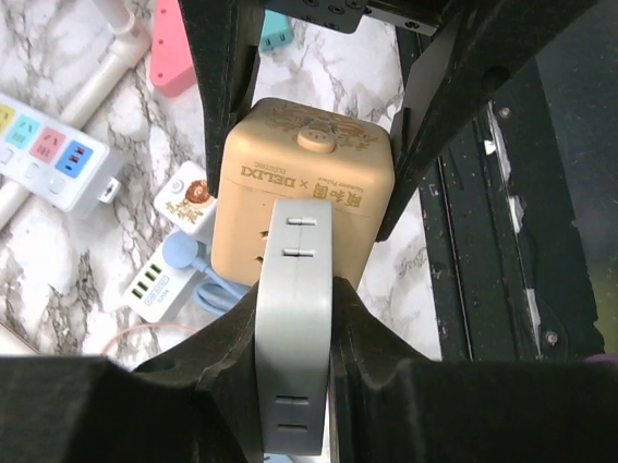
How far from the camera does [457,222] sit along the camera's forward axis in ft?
1.46

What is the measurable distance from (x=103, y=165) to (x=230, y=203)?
34.7 cm

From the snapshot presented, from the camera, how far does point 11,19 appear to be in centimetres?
58.2

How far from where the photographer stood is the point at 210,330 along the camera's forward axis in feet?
0.32

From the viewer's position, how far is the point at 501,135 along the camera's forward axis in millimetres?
454

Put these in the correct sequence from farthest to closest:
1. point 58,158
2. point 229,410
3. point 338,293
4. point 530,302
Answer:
point 58,158 > point 530,302 > point 338,293 > point 229,410

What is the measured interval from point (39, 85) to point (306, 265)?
59.8cm

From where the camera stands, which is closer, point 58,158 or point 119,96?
point 58,158

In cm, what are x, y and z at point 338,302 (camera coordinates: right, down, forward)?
(0.8, 1.9, 11.5)

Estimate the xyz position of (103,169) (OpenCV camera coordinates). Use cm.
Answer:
(-20.7, -6.3, 43.5)

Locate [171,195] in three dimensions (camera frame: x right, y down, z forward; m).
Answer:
(-0.125, -0.033, 0.392)

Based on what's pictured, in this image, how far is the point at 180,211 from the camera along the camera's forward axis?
38.7 centimetres

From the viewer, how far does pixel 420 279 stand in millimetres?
434

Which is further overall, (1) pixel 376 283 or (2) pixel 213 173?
(1) pixel 376 283

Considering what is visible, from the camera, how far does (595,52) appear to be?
46.2cm

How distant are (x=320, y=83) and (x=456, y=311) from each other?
29.6cm

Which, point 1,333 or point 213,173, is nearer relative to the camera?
point 213,173

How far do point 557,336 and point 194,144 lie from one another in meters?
0.44

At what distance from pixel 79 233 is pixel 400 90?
404 mm

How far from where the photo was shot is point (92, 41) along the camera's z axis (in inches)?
21.90

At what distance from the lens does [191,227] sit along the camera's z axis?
1.252 feet

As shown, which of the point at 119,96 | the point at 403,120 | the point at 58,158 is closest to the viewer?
the point at 403,120

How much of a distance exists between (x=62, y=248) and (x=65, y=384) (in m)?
0.53
